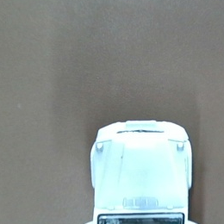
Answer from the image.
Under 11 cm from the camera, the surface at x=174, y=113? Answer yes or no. no
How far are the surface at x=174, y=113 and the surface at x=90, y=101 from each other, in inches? ~1.8 in
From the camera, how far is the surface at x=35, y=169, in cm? That's 19.7 cm.
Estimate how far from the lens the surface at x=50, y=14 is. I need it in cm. Approximately 18.5 cm.
